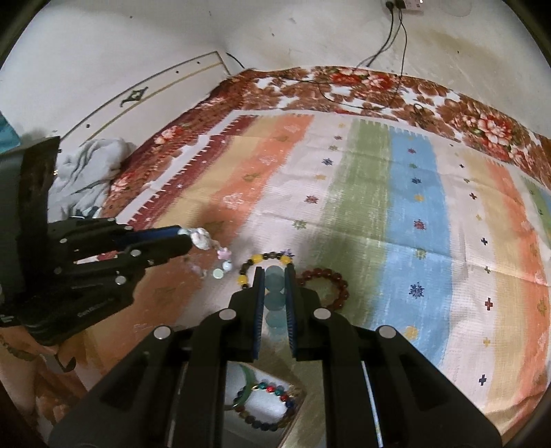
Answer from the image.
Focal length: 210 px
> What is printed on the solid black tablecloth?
The tablecloth isn't solid black; it has pastel stripes with small star-like or floral prints.
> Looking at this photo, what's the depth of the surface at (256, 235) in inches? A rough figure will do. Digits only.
13
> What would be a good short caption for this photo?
Beaded bracelets on a striped, floral-bordered tablecloth
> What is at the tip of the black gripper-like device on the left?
A strand of white and reddish beads
